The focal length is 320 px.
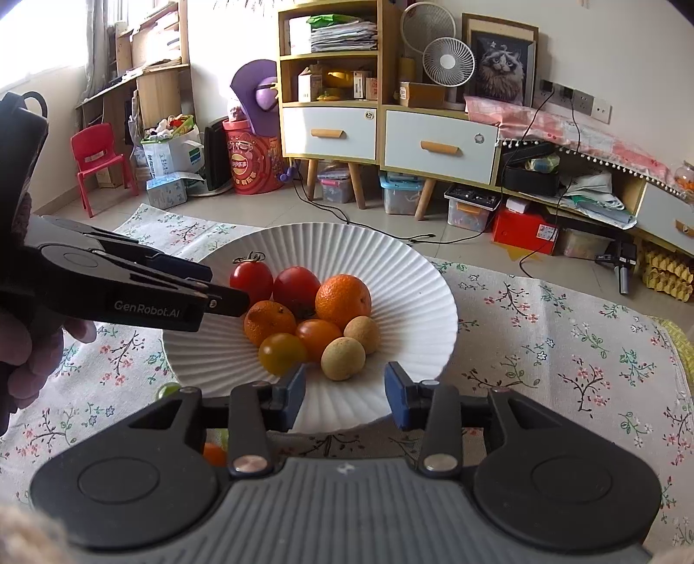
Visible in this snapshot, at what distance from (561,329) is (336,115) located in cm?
100.0

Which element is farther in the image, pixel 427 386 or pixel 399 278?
pixel 399 278

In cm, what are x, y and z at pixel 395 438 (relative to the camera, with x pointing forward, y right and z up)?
(18.0, 3.1, -8.7)

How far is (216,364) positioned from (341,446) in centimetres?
9.4

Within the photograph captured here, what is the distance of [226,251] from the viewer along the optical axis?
27.0cm

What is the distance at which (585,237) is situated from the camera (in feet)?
2.875

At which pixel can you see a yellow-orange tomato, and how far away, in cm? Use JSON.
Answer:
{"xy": [282, 354], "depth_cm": 19.2}

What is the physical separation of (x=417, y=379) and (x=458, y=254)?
33.94 inches

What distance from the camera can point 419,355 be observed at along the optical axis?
0.646ft

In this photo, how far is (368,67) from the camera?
0.987 metres

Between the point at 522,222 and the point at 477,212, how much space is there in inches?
6.40

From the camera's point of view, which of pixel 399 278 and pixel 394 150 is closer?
pixel 399 278

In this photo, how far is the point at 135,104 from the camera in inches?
47.69

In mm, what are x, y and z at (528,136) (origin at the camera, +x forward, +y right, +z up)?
(764, 551, 473)

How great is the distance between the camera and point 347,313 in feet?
0.726

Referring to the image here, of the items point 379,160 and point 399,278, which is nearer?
point 399,278

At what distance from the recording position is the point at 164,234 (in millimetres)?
391

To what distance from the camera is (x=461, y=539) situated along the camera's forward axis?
0.116 feet
